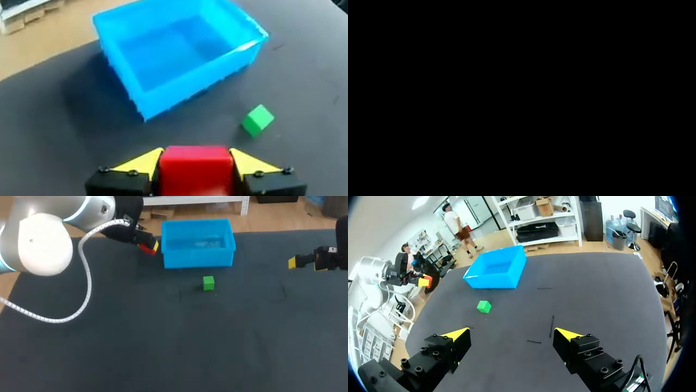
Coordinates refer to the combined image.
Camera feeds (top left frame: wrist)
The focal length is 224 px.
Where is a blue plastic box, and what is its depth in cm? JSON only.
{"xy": [177, 47], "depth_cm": 38.5}
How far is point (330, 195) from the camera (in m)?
0.248
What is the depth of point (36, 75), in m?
0.306
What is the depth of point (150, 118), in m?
0.297
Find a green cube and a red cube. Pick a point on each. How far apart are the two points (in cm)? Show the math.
Green cube: pixel (259, 119), depth ≈ 28.9 cm
Red cube: pixel (193, 182), depth ≈ 9.0 cm
Difference across the image ≈ 8.9 cm
Depth difference = 28.9 - 9.0 = 19.9 cm
Total distance = √(difference across the image² + depth difference²) = √(8.9² + 19.9²) = 21.8 cm
